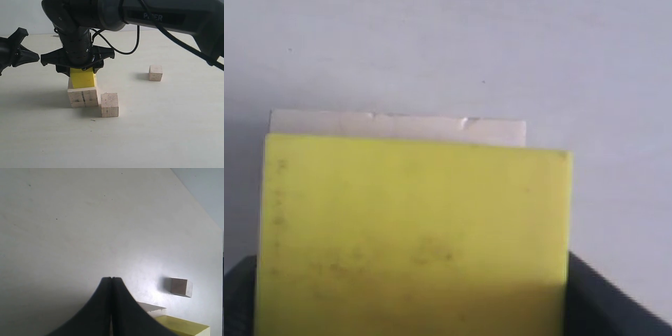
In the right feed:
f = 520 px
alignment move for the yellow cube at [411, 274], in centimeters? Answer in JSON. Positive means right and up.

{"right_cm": 0.1, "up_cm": 1.5}

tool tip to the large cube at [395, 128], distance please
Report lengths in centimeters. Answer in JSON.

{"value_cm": 5.7}

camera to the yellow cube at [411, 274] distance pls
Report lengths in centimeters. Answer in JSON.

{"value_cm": 10.2}

